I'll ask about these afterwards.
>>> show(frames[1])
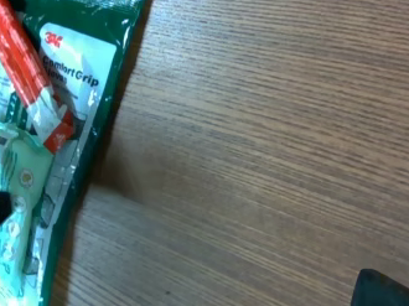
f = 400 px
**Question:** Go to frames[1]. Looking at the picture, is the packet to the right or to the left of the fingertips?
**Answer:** Left.

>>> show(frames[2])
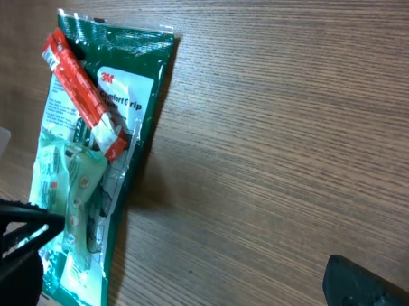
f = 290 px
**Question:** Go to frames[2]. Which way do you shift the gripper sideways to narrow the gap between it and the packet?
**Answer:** Left.

